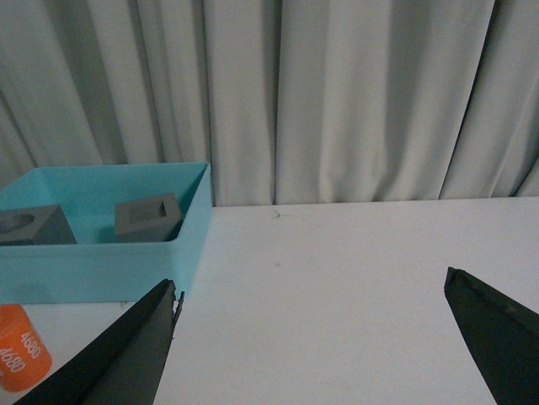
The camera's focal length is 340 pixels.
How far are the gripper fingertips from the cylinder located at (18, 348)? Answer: 357 millimetres
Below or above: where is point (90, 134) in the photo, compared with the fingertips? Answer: above
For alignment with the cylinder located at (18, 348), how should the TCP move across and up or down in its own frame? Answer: left: 253 millimetres, then down: 212 millimetres
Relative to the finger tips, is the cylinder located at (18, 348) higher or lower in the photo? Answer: lower
